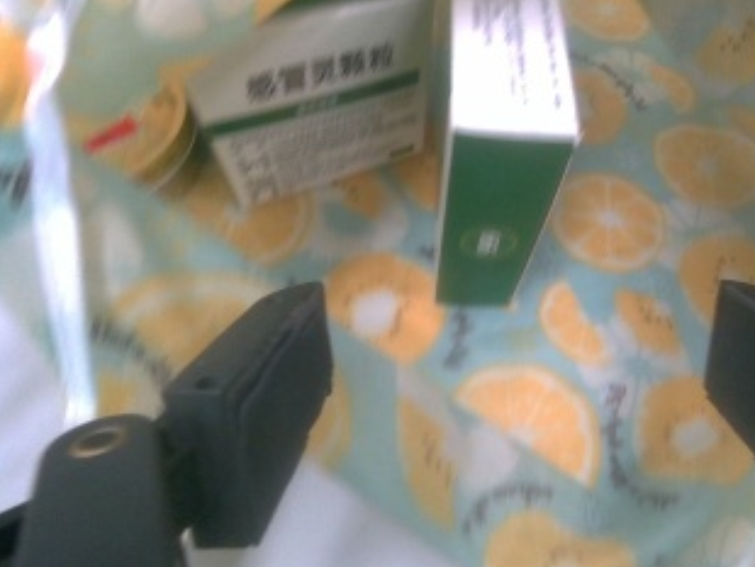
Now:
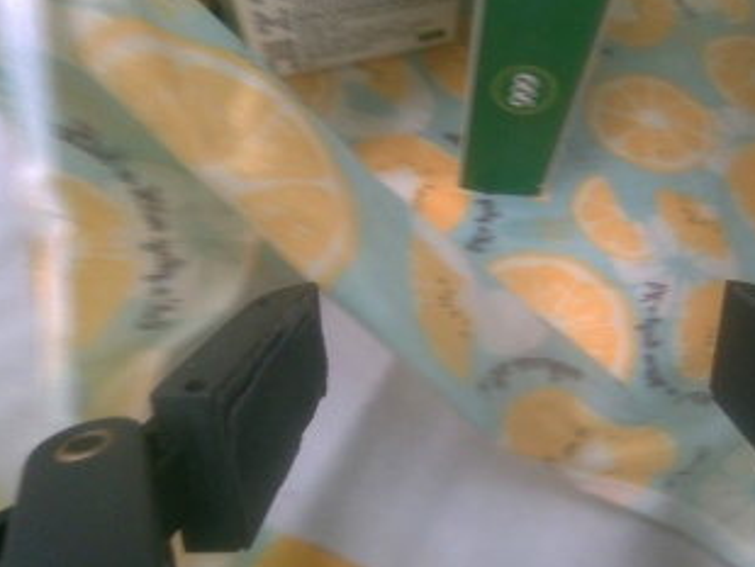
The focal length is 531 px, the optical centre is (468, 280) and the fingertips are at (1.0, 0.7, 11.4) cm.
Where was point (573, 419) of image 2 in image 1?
[547, 541]
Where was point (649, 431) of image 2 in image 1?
[614, 542]
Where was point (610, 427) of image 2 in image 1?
[580, 540]
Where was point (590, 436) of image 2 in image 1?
[563, 555]
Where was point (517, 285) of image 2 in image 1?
[492, 400]
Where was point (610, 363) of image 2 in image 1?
[578, 469]
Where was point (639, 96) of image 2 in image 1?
[596, 195]
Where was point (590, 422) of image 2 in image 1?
[562, 539]
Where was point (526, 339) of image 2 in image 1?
[502, 466]
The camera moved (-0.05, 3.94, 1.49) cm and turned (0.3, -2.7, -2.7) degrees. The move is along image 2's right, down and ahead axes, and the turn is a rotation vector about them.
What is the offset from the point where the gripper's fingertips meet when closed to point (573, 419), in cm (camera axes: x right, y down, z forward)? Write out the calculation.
Match in image 1: (547, 541)
Lens distortion: small
With the camera's turn undone = (547, 541) rotated by (-0.3, 2.7, 2.7) degrees = (560, 551)
Parallax in y = 551 - 419 = 132 px
Pixels from centre = 551 - 280 = 271 px
Depth = (focal length * move down - pixels from centre * move ahead) / parallax = (531 * 3.94 - 271 * 1.49) / 132 = (2092.14 - 403.79) / 132 = 1688.35 / 132 = 12.8 cm
Right of the camera = (x - centre x) * depth / focal length = (573 - 468) * 12.8 / 531 = 2.5 cm
Down from the camera = (y - centre y) * depth / focal length = (419 - 280) * 12.8 / 531 = 3.4 cm
From the fingertips = (right, down, depth) - fingertips = (2.5, 3.4, 12.8) - (1.0, 0.7, 11.4) = (1.5, 2.7, 1.4) cm
Is that point where the fingertips would close? no
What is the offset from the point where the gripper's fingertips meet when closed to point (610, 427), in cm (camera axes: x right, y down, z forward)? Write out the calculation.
Match in image 1: (580, 540)
Lens distortion: small
With the camera's turn undone = (580, 540) rotated by (-0.3, 2.7, 2.7) degrees = (594, 552)
Parallax in y = 552 - 427 = 125 px
Pixels from centre = 552 - 280 = 272 px
Depth = (focal length * move down - pixels from centre * move ahead) / parallax = (531 * 3.94 - 272 * 1.49) / 125 = (2092.14 - 405.28) / 125 = 1686.86 / 125 = 13.5 cm
Right of the camera = (x - centre x) * depth / focal length = (610 - 468) * 13.5 / 531 = 3.6 cm
Down from the camera = (y - centre y) * depth / focal length = (427 - 280) * 13.5 / 531 = 3.7 cm
From the fingertips = (right, down, depth) - fingertips = (3.6, 3.7, 13.5) - (1.0, 0.7, 11.4) = (2.6, 3.0, 2.1) cm
Is that point where the fingertips would close? no
